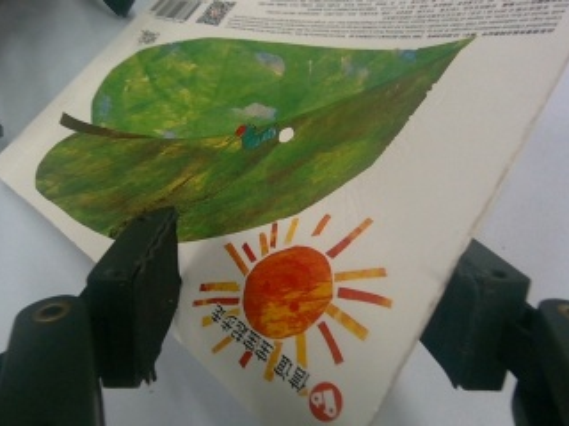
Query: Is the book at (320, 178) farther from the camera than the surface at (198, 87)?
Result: No.
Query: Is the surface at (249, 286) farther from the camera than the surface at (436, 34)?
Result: No.
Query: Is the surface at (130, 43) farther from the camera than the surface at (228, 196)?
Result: Yes.
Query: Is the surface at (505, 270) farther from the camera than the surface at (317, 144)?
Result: No.
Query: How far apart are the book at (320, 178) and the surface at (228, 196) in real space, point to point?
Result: 3.5 cm.
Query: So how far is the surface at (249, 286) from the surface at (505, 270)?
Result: 5.2 cm.
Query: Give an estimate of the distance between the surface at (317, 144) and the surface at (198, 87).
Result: 6.8 cm.
